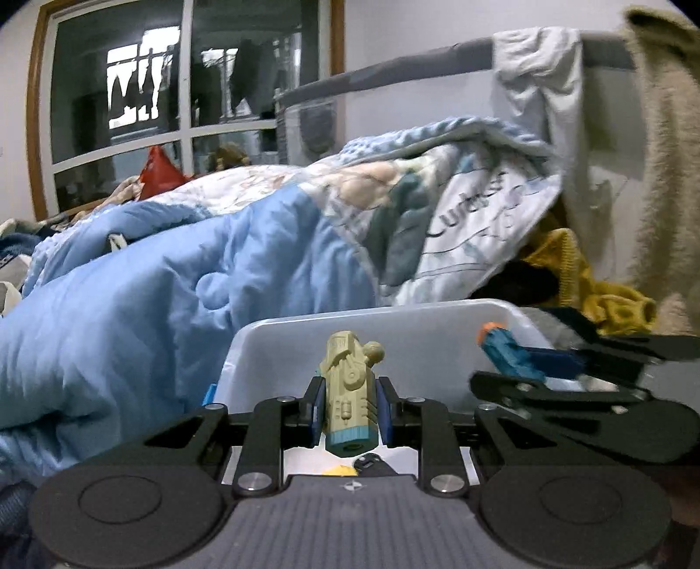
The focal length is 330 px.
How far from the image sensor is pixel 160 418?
0.25 meters

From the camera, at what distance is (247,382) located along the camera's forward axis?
0.884 feet

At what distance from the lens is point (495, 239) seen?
0.37 m

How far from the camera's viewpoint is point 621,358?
139 mm

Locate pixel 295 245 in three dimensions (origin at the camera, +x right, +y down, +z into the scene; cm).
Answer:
(-5.9, -7.1, 34.2)

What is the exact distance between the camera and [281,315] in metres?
0.33

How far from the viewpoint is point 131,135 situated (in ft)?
5.55

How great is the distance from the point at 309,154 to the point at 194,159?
1288 mm

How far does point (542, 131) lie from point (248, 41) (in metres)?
2.48

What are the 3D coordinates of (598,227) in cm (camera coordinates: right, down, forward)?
(39.4, -13.3, 39.6)

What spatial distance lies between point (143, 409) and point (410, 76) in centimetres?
80.6

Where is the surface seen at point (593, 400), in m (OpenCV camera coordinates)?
(0.104, 0.038, 0.108)

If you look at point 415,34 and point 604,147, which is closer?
point 604,147

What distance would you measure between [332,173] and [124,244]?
0.892 feet

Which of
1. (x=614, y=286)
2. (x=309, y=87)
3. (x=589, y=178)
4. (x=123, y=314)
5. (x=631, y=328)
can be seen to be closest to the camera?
(x=123, y=314)

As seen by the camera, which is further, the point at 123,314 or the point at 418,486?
the point at 123,314

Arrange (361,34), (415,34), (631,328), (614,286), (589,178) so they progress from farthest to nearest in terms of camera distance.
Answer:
(361,34)
(415,34)
(589,178)
(614,286)
(631,328)

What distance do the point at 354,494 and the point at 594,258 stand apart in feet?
1.77

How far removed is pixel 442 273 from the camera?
373 millimetres

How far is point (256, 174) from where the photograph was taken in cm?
71.7

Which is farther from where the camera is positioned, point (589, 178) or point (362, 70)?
point (362, 70)

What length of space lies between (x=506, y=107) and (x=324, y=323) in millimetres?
487

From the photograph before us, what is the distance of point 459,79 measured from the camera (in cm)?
51.9
